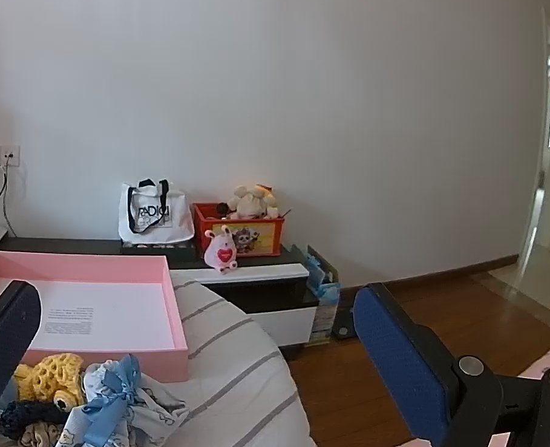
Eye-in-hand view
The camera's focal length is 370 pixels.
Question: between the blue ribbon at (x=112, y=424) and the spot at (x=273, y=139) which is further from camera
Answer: the spot at (x=273, y=139)

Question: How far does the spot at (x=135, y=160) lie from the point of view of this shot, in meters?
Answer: 1.449 m

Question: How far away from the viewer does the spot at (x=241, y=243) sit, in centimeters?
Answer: 152.8 cm

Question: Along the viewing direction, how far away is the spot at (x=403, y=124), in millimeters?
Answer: 1903 mm

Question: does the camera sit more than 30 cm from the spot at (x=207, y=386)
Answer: yes

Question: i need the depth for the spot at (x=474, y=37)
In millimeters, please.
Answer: 1930 mm

